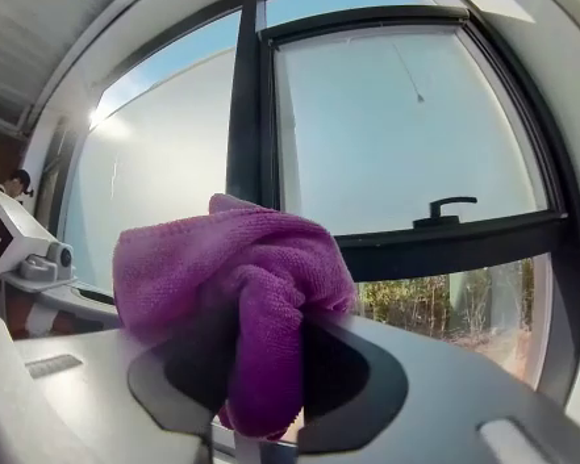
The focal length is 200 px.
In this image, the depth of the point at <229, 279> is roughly 9 cm.
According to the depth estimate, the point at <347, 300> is 11 cm from the camera.
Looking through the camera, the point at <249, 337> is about 8 cm away.
